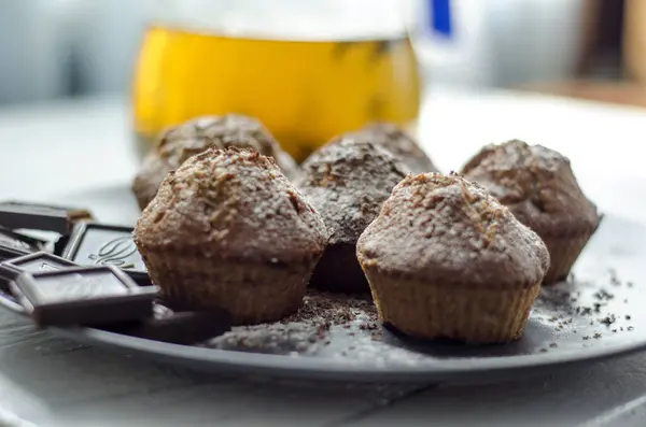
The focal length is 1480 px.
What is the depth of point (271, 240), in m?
0.52
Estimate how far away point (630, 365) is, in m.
0.51
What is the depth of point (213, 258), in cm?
51.6
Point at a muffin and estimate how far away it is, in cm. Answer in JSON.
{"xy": [230, 237], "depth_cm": 51.6}
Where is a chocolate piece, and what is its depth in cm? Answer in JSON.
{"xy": [83, 297], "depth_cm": 47.4}
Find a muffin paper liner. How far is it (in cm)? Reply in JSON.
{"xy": [451, 309], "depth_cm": 51.1}
